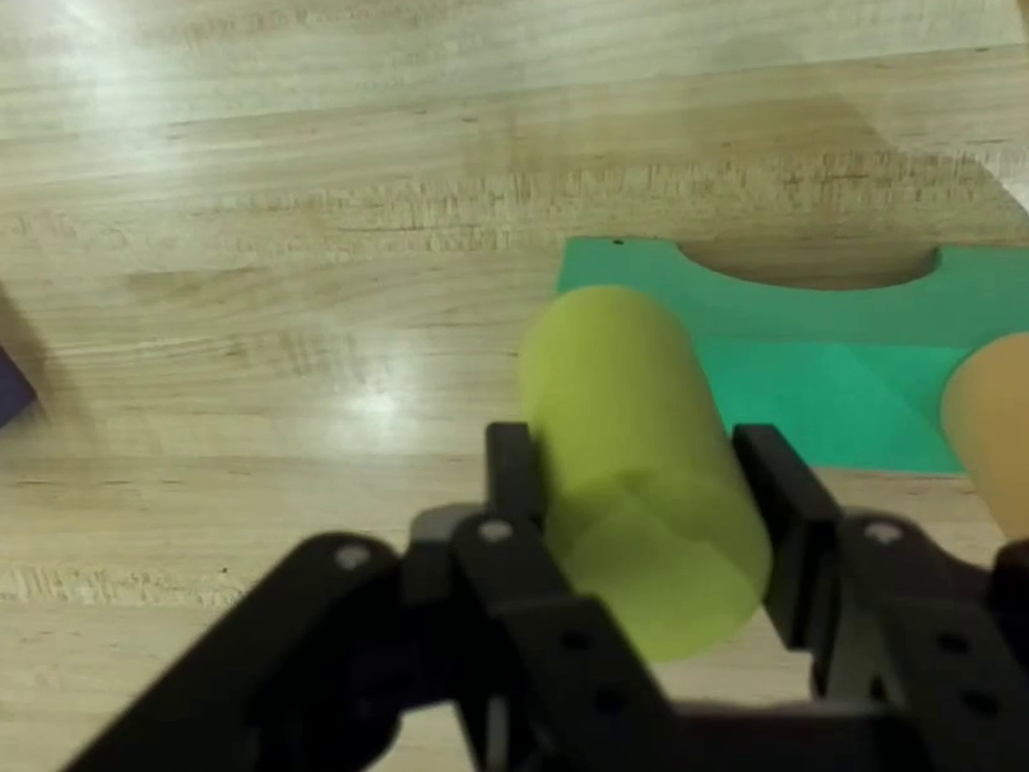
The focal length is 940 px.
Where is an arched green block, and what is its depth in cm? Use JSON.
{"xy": [831, 363], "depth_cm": 23.3}
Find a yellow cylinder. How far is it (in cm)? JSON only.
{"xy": [656, 535], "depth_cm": 13.9}
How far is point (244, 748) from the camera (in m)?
0.086
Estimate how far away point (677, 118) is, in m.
0.285
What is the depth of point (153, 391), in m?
0.365
